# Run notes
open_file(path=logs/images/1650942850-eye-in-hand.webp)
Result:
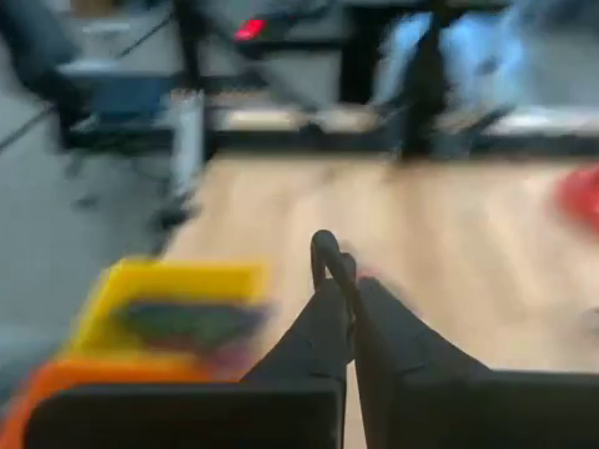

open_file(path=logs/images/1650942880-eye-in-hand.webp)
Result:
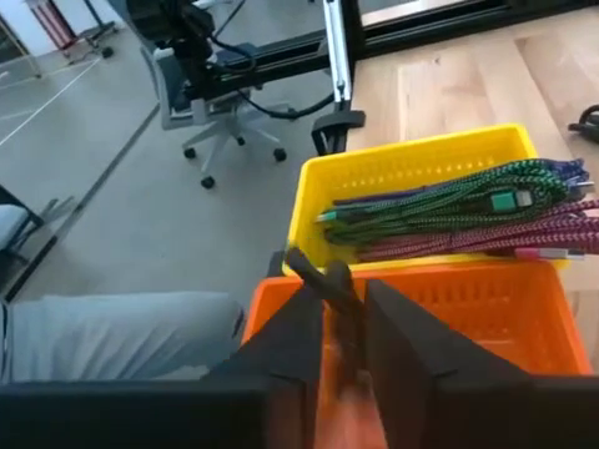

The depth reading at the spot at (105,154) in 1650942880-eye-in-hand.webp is 279 centimeters.
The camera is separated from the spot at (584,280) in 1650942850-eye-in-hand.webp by 46 centimeters.
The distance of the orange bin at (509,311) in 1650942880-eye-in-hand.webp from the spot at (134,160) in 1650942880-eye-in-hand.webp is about 268 centimeters.
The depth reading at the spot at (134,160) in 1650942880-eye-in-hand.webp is 257 centimeters.
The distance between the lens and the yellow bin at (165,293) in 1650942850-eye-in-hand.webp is 39 centimeters.
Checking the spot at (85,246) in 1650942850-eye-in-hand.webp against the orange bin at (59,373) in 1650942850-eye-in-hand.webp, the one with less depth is the orange bin at (59,373) in 1650942850-eye-in-hand.webp.
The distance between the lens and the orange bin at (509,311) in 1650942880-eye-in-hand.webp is 20 centimeters.
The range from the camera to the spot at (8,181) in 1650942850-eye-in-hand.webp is 220 centimeters.
